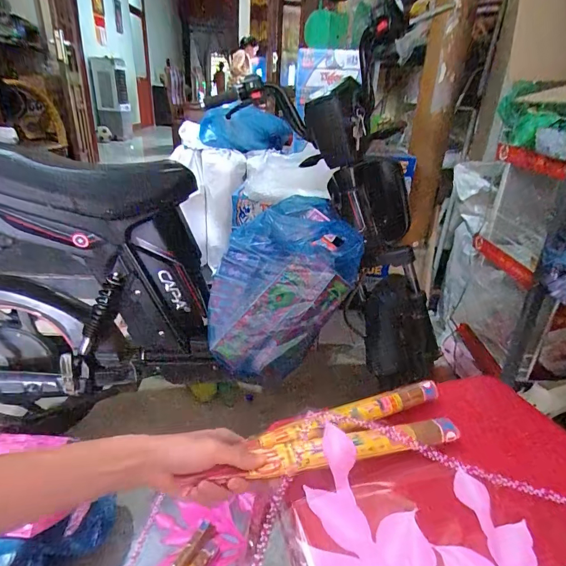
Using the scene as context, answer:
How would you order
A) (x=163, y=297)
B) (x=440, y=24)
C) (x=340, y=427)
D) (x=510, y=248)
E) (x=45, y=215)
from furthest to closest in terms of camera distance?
(x=440, y=24) → (x=510, y=248) → (x=163, y=297) → (x=45, y=215) → (x=340, y=427)

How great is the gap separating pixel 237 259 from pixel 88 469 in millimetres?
595

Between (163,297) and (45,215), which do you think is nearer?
(45,215)

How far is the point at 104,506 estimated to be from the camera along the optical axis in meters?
0.818

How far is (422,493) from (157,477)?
0.312 metres

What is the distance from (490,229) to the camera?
1456mm

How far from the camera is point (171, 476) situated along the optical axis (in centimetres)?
42.8

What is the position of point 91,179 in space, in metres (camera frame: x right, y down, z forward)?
(-0.402, -0.218, 0.815)

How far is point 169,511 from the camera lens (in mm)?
963

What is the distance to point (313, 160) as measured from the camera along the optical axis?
1.175 m

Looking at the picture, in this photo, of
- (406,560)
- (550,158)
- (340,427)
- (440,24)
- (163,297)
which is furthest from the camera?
(440,24)

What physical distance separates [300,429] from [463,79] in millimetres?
1903

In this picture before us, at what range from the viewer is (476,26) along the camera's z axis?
1615 millimetres

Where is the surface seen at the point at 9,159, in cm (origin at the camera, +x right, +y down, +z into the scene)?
(-57.6, -26.0, 81.6)

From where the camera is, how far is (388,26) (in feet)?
2.960

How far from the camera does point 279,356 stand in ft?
3.192

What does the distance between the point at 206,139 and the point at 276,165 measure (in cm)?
56.3

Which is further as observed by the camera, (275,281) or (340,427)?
(275,281)

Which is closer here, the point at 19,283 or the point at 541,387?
the point at 19,283

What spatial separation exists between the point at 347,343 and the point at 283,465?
115.3 cm

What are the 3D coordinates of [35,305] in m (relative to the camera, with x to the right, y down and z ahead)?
(-0.629, 0.057, 0.985)

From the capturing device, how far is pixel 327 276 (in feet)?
3.073

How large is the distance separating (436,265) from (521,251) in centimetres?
42.0
